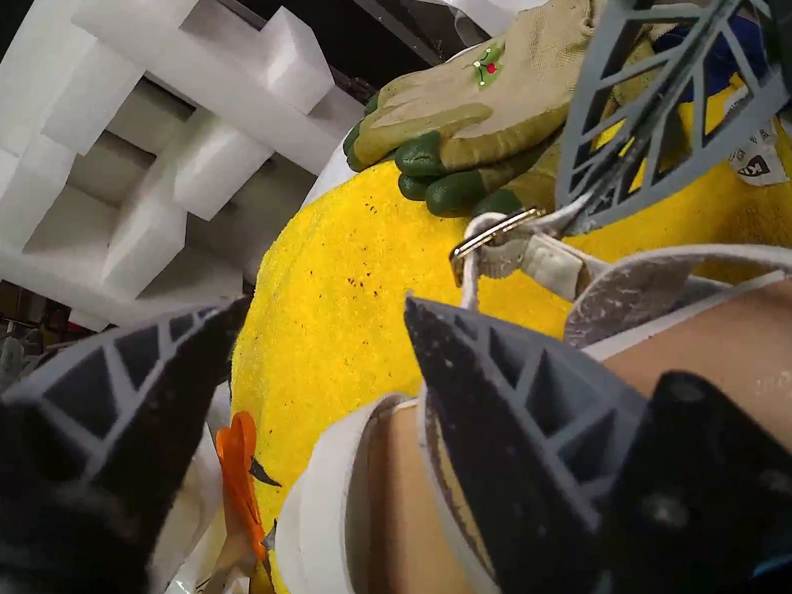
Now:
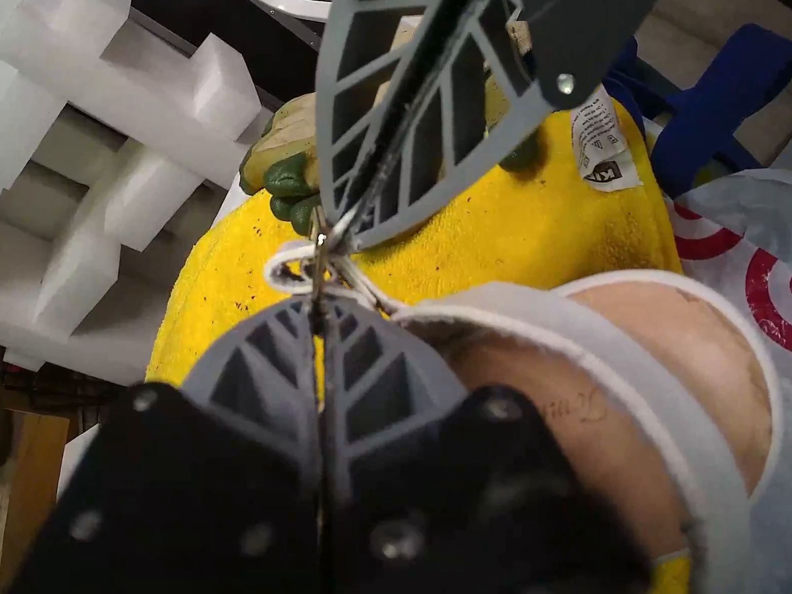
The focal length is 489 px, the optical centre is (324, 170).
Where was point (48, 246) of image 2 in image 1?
[114, 211]
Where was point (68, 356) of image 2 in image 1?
[131, 318]
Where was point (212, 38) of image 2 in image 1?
[283, 11]
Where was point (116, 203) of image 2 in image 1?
[186, 172]
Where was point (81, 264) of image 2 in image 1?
[149, 230]
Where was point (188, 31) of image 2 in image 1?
[257, 4]
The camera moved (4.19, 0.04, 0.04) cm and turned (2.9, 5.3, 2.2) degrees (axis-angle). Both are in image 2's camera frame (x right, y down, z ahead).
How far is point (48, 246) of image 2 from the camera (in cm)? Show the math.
Match in image 1: (114, 211)
Lens distortion: too large to triangulate
Depth ~ 112.1 cm
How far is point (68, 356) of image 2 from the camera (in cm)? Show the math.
Match in image 1: (131, 318)
Lens distortion: too large to triangulate
Depth ~ 102.9 cm
